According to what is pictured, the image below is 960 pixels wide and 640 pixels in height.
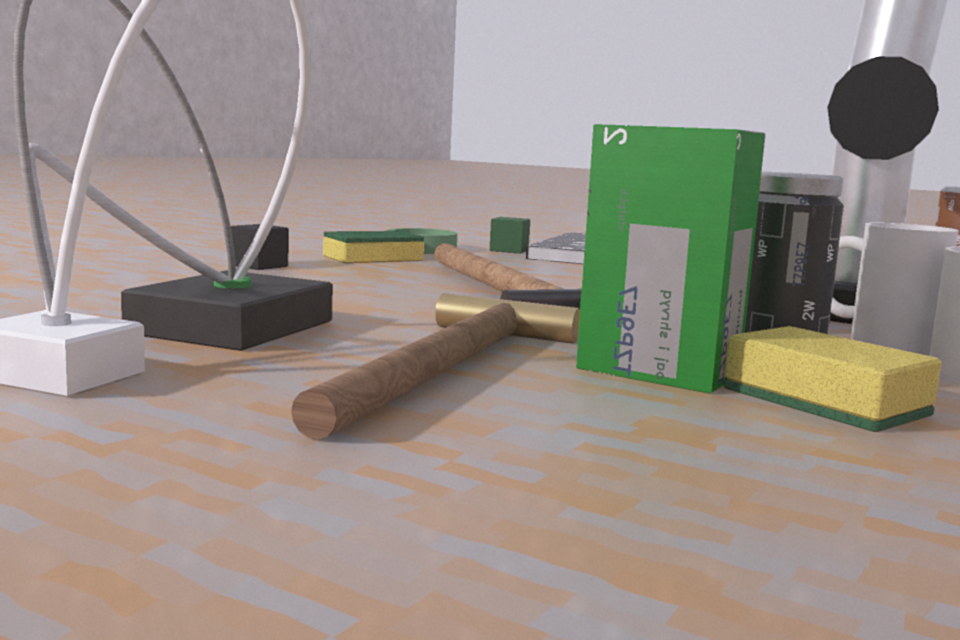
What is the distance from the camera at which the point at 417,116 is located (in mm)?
5860

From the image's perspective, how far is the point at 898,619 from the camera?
300 mm

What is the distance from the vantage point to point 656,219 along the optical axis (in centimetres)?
56.8

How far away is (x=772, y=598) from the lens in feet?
1.016

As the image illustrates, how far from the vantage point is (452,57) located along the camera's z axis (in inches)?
240.43

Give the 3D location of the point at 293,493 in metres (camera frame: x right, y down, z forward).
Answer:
(-0.077, 0.072, 0.379)

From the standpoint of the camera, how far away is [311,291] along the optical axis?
0.690 metres

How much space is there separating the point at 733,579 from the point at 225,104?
451.1 cm

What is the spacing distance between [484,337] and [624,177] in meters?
0.144

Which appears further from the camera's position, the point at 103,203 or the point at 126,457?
the point at 103,203

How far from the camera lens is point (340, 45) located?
5.134 meters

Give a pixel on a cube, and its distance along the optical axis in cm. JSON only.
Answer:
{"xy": [270, 249], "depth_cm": 97.7}

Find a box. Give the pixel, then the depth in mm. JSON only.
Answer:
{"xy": [668, 251], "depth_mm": 567}

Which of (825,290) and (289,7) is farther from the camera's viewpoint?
(289,7)

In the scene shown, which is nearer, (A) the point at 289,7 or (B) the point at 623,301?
(B) the point at 623,301

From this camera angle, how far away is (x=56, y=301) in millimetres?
520

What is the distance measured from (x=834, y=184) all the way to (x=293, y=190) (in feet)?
5.957

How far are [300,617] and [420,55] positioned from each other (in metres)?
5.799

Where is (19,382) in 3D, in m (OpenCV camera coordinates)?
(-0.253, 0.034, 0.502)
